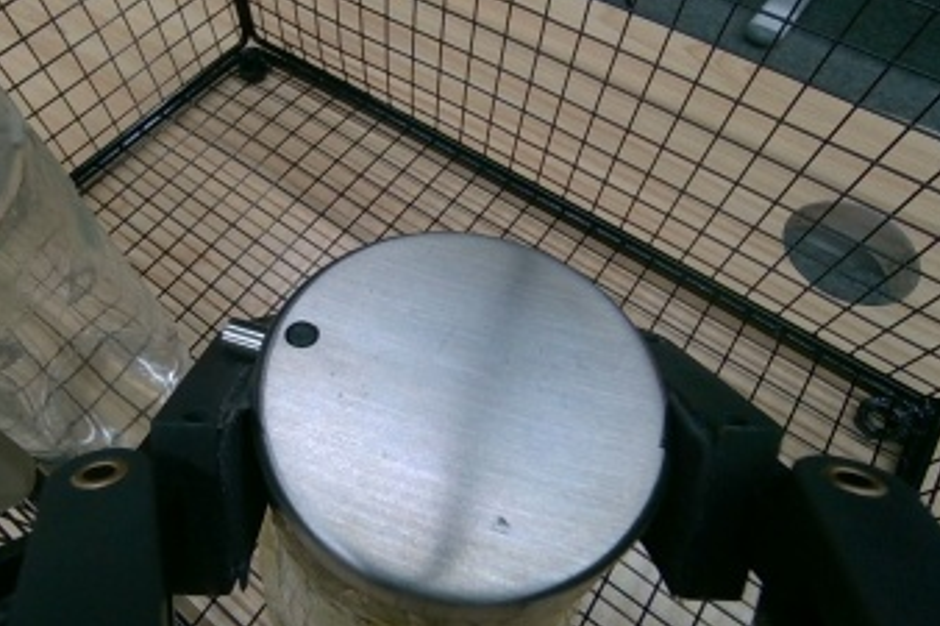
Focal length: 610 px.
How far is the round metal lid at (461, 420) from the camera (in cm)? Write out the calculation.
True span ≈ 4.6 cm
Edge pixels: (262, 420), (663, 420)
Span in the image = 663 - 262 = 401 px
Distance from the camera = focal length × true span / span in the image = 610 × 4.6 / 401 = 7.0 cm
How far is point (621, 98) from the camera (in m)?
0.275
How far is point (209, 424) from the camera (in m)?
0.066
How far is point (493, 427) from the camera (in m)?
0.069
